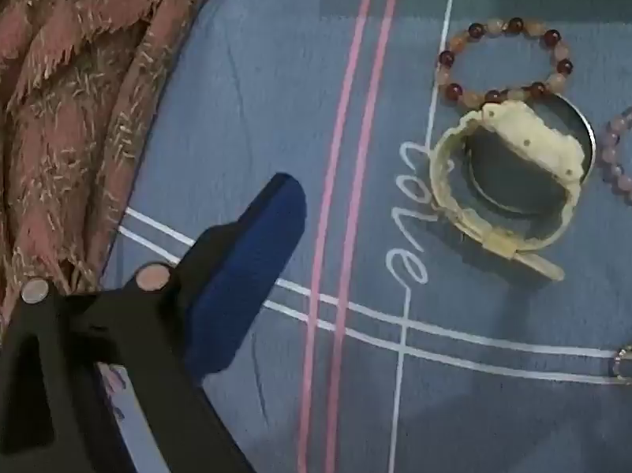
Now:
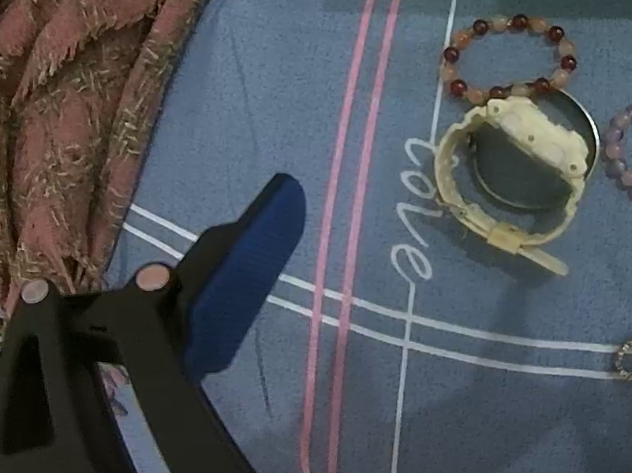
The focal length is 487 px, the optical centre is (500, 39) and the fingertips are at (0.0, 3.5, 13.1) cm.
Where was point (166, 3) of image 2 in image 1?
[161, 6]
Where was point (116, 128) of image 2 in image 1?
[111, 132]
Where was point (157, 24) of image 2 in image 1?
[152, 27]
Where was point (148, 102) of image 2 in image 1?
[143, 107]
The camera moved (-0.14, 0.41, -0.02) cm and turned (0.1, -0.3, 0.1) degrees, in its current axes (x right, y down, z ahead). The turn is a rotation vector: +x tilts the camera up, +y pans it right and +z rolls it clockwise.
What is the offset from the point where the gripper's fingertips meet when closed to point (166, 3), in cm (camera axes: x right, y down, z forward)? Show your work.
Same point in image 1: (161, 6)
Lens distortion: too large to triangulate
Estimated depth: about 22.9 cm
Right of the camera: about -19.0 cm
Down from the camera: about -2.1 cm
From the fingertips = (right, down, depth) - fingertips = (-19.0, -2.1, 22.9) - (0.0, 3.5, 13.1) = (-19.0, -5.6, 9.8) cm
Is that point where the fingertips would close? no
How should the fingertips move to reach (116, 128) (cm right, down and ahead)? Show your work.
Same point in image 1: (111, 132)
Lens distortion: too large to triangulate
Estimated depth: about 20.6 cm
Right of the camera: about -21.6 cm
Down from the camera: about 5.0 cm
From the fingertips = (right, down, depth) - fingertips = (-21.6, 5.0, 20.6) - (0.0, 3.5, 13.1) = (-21.6, 1.5, 7.5) cm
Is that point where the fingertips would close? no
